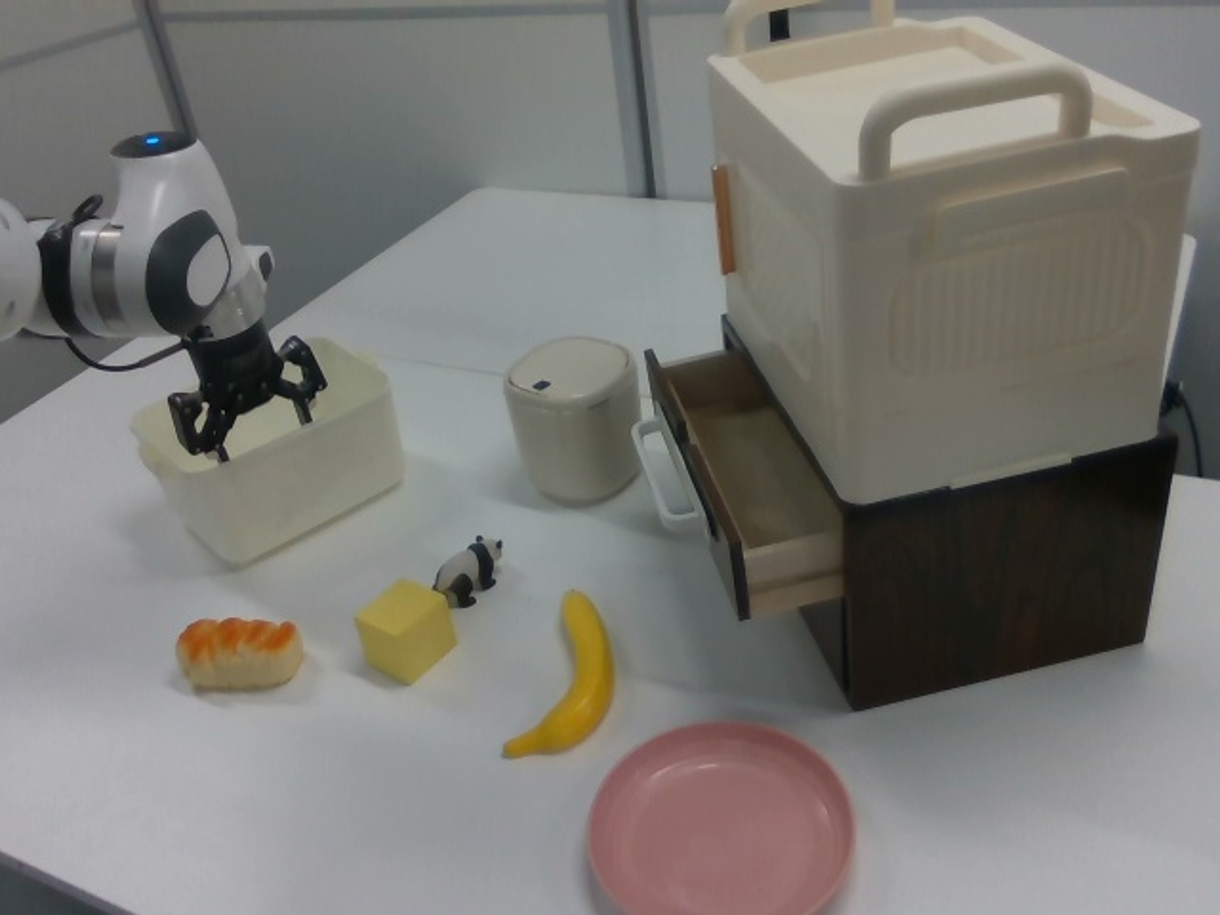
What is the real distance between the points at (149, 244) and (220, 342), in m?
0.173
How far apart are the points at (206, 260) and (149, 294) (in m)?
0.062
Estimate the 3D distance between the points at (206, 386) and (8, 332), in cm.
37.4
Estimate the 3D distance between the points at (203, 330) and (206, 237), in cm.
12.1
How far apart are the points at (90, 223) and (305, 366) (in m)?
0.277
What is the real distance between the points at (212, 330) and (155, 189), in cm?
15.0
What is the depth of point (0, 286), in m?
0.699
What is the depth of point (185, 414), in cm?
110.3
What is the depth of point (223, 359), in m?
1.076
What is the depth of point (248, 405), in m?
1.146
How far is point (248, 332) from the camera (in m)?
1.080
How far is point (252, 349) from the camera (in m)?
1.088
